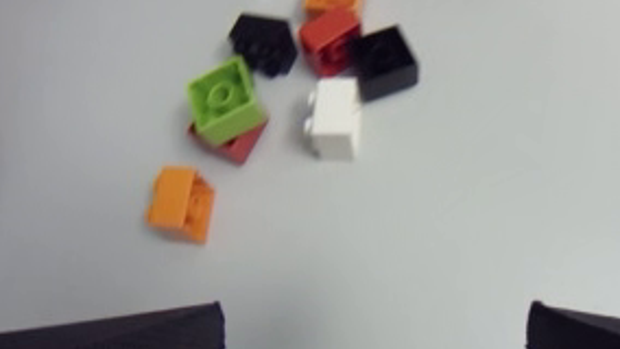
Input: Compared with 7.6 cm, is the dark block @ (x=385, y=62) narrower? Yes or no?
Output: yes
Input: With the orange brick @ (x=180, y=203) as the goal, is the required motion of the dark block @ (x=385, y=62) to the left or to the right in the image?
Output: left
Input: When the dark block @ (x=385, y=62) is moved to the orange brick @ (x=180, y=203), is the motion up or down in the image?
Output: down
